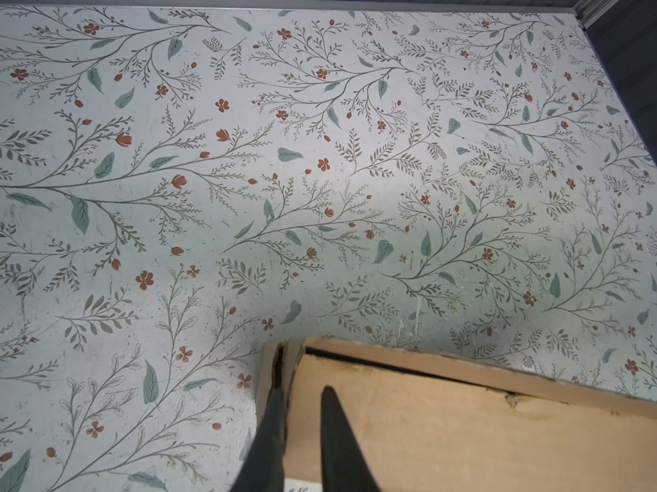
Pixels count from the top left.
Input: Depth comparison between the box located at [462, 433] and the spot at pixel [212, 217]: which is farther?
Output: the spot at pixel [212, 217]
